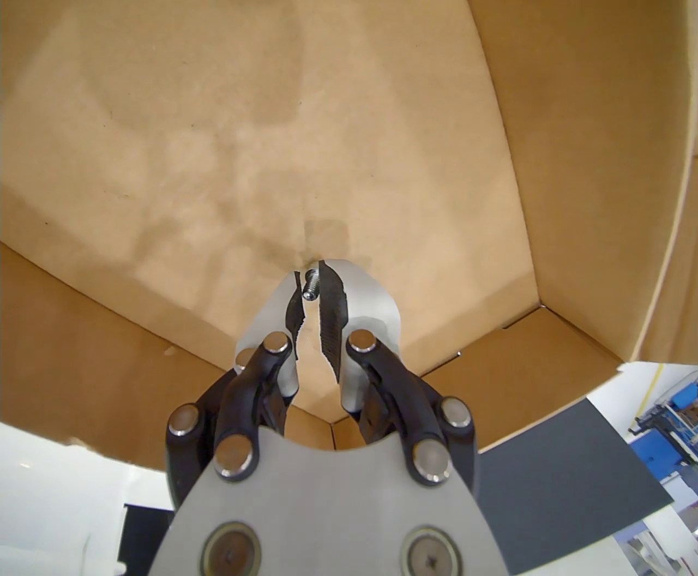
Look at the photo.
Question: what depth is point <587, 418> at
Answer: Maybe 624 millimetres.

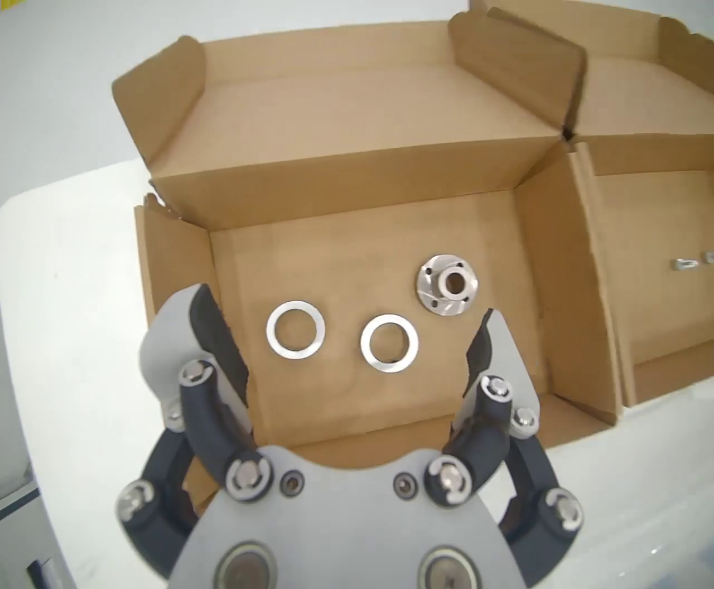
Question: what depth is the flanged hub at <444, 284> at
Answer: Maybe 224 millimetres.

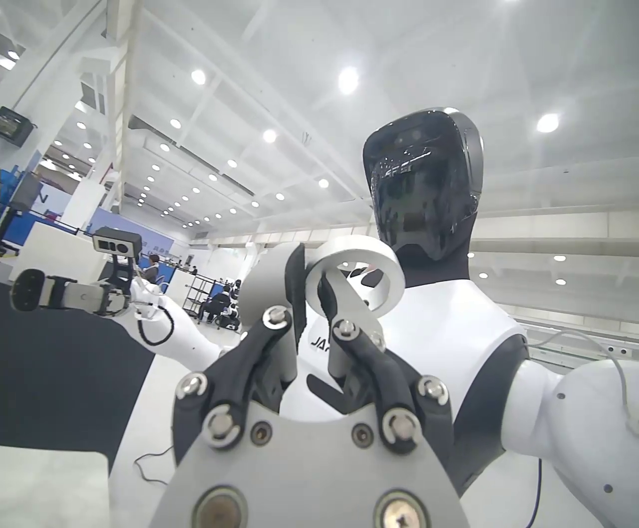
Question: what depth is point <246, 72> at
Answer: Maybe 4613 millimetres.

